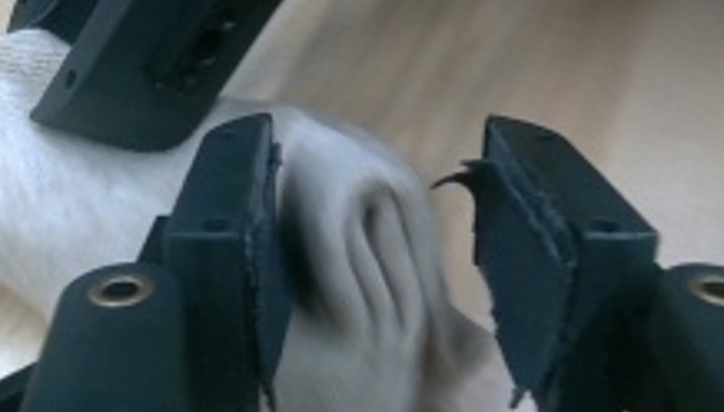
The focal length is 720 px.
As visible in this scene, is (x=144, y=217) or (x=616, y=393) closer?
(x=616, y=393)

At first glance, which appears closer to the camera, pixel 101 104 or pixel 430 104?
pixel 101 104

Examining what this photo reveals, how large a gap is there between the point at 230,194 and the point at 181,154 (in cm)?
4.5

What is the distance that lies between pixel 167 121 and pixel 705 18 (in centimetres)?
13.1

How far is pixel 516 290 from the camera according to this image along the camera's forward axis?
0.080 metres

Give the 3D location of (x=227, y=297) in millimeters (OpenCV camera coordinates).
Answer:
(-13, 8, 67)

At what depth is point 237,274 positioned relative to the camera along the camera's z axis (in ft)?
0.219

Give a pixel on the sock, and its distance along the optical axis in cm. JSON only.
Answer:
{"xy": [38, 204], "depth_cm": 10.7}

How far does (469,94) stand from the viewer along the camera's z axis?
158mm

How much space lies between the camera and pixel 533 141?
8.7cm

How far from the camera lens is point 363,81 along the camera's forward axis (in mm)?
158

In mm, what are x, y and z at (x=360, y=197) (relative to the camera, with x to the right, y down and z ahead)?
(0, -1, 92)

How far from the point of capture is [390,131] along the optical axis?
15.1cm

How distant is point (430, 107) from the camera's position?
15.5 centimetres

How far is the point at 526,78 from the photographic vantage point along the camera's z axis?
0.161 meters

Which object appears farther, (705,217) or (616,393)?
(705,217)

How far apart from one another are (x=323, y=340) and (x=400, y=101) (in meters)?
0.077

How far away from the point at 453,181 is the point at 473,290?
22 millimetres
